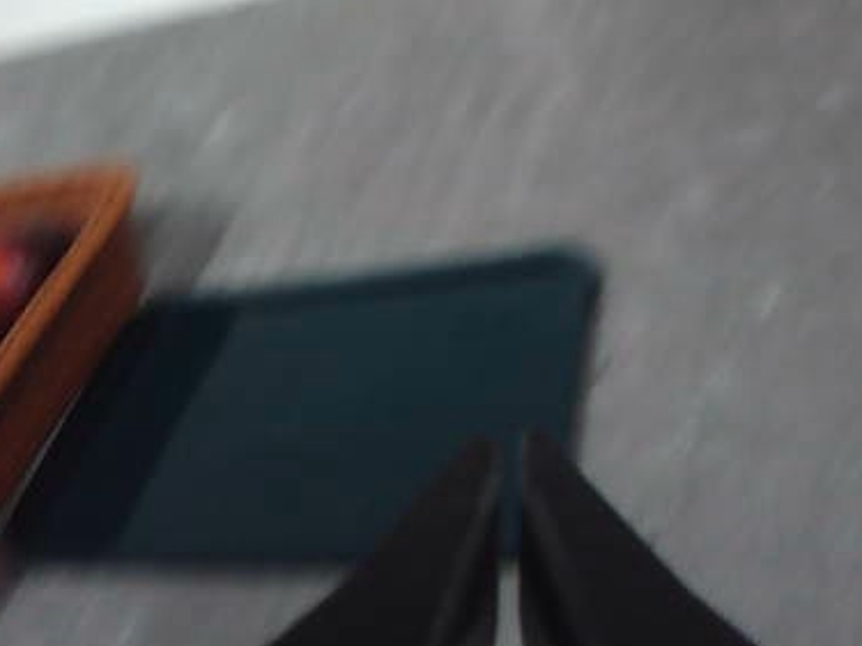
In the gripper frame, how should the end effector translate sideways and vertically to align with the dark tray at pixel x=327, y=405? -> 0.079 m left and 0.174 m down
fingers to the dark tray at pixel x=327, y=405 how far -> 0.353 m
